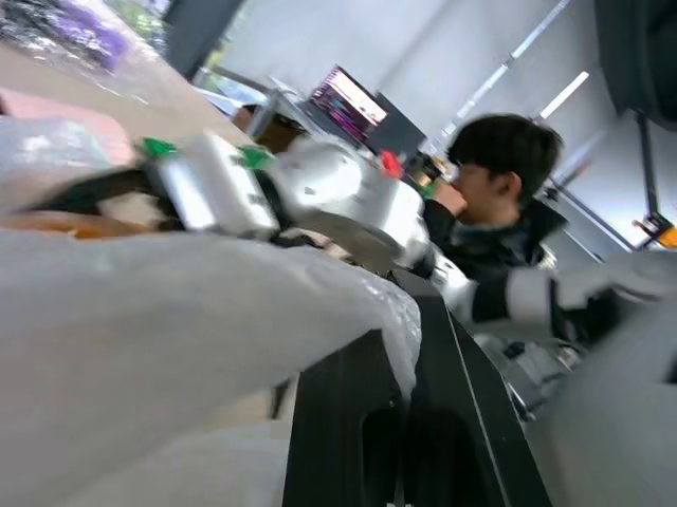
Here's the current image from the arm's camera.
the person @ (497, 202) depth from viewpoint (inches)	39.3
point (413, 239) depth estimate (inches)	11.9
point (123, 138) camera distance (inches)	16.7
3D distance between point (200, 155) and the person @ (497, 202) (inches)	35.9
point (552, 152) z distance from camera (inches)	37.8
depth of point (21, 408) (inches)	4.5
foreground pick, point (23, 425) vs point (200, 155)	point (23, 425)
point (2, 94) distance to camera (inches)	13.4
